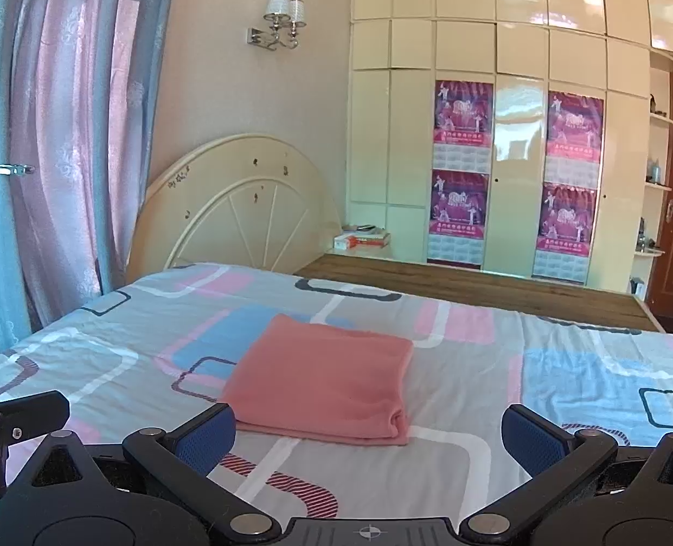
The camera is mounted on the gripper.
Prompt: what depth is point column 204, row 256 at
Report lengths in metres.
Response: approximately 1.4 metres

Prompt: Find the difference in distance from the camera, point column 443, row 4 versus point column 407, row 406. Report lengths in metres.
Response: approximately 1.7 metres

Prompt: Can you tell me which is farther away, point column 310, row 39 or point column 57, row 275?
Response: point column 310, row 39

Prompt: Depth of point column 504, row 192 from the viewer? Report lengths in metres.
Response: approximately 2.4 metres

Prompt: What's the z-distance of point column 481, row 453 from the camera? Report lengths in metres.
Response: approximately 0.4 metres

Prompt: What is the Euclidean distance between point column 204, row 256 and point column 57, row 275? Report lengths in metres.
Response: approximately 0.6 metres

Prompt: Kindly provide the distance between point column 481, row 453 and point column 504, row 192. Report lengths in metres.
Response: approximately 2.3 metres

